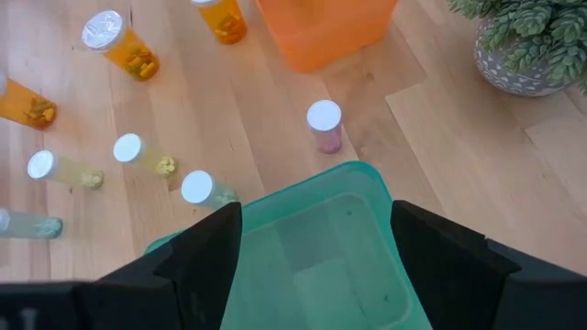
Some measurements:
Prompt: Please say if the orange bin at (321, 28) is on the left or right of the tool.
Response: Pretty sure it's right.

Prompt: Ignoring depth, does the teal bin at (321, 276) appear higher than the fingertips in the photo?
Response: No.

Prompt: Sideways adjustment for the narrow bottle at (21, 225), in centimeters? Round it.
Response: Roughly 26 cm left for the narrow bottle at (21, 225).

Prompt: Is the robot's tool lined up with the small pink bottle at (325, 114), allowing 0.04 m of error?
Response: yes

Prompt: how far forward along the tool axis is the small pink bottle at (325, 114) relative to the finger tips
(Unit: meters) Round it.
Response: 0.13 m or so.

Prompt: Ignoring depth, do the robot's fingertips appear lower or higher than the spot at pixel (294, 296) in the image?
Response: In the image, the robot's fingertips appear higher than the spot at pixel (294, 296).

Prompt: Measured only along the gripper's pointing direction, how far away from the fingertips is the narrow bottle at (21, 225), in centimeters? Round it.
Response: I'd say 14 cm.

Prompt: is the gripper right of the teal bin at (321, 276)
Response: no

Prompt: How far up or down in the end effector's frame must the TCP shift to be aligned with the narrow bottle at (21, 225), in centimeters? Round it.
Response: The up/down move of the end effector in its own frame that lines it up with the narrow bottle at (21, 225) is 9 cm down.

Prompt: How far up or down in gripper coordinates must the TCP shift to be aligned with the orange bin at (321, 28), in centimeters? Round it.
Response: The up/down move of the end effector in its own frame that lines it up with the orange bin at (321, 28) is 8 cm up.

